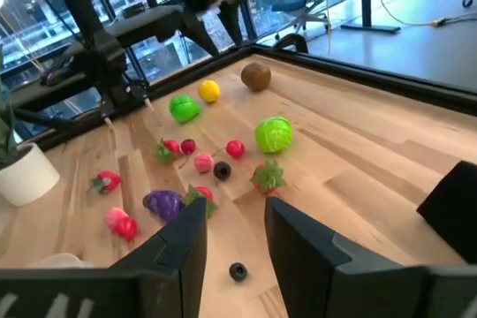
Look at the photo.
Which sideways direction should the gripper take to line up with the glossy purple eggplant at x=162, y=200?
left
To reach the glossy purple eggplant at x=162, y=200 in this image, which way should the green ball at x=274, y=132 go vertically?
down
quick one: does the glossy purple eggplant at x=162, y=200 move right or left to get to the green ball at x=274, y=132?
right
